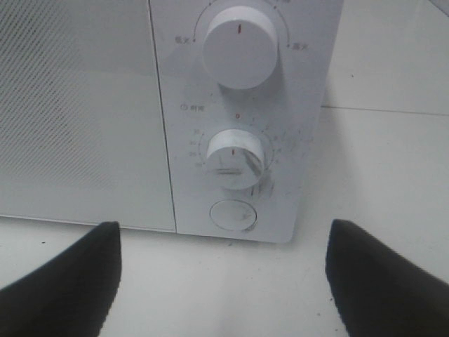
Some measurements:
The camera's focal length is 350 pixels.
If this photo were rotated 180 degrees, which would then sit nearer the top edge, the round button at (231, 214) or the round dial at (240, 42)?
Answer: the round button
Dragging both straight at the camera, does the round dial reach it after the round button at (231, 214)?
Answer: no
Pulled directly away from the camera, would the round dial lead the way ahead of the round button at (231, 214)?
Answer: no
